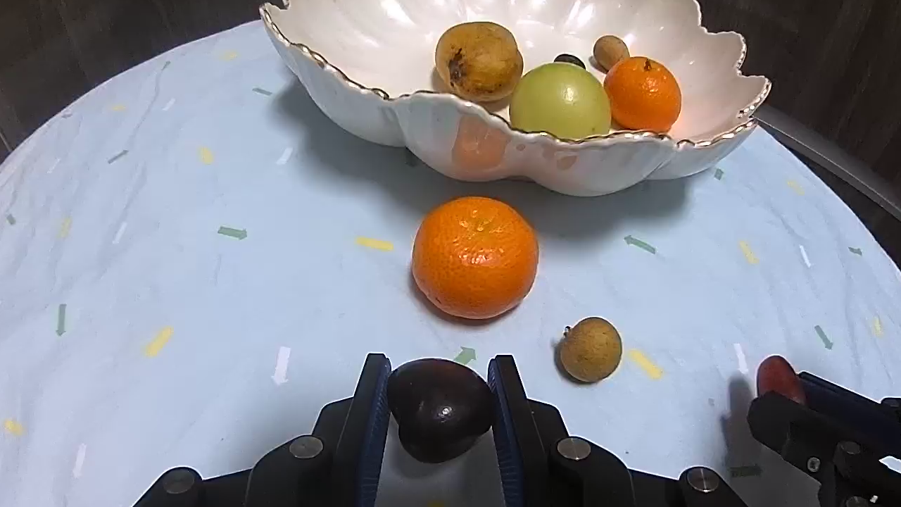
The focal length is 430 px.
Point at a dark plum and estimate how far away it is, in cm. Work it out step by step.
Location: (439, 408)
Endpoints: (395, 421), (491, 392)
Size in pixels = √((491 − 395)² + (421 − 392)²) = 100 px
Actual size ≈ 2.5 cm
Distance = focal length × actual size ÷ size in pixels = 430 × 2.5 ÷ 100 = 10.8 cm
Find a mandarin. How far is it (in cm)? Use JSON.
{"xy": [474, 256], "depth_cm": 14.1}
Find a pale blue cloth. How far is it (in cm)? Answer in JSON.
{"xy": [162, 200], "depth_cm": 18.8}
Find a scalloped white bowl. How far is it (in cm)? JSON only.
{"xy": [374, 11], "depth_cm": 26.5}
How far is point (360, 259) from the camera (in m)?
0.175
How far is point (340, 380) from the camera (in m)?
0.144
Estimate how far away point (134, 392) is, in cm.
13.1
